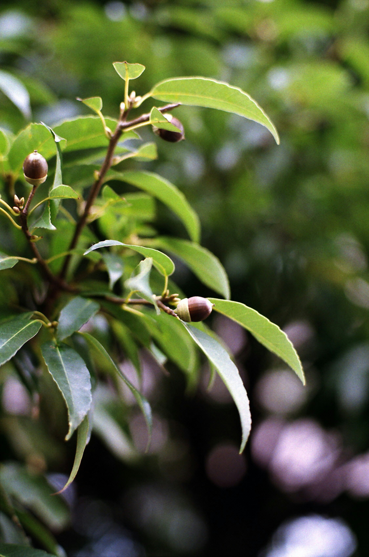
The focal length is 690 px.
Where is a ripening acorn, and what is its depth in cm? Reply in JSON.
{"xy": [193, 308], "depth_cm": 33.3}
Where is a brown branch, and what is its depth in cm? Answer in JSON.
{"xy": [104, 171], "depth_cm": 37.5}
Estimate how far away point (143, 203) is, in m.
0.445
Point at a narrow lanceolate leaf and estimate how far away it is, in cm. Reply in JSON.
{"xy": [212, 98], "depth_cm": 36.2}
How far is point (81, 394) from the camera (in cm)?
32.2
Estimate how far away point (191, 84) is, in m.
0.360
